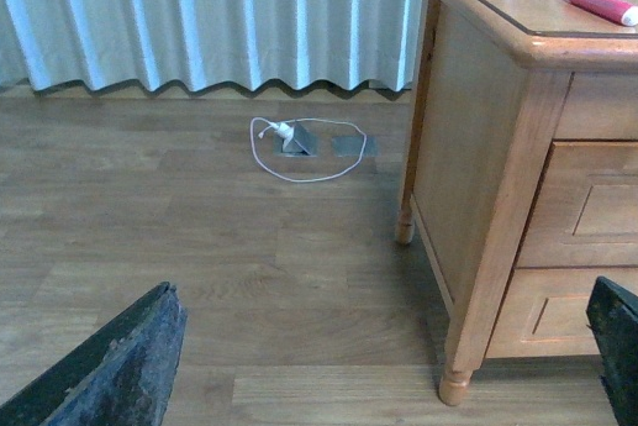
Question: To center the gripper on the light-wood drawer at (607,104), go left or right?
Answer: Right!

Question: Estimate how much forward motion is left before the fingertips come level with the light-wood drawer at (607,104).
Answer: That'd be 32.0 cm.

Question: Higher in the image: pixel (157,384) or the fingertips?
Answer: The fingertips are higher in the image.

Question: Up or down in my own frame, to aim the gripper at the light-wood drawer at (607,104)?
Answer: Go down.

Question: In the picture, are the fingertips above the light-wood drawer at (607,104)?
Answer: No.

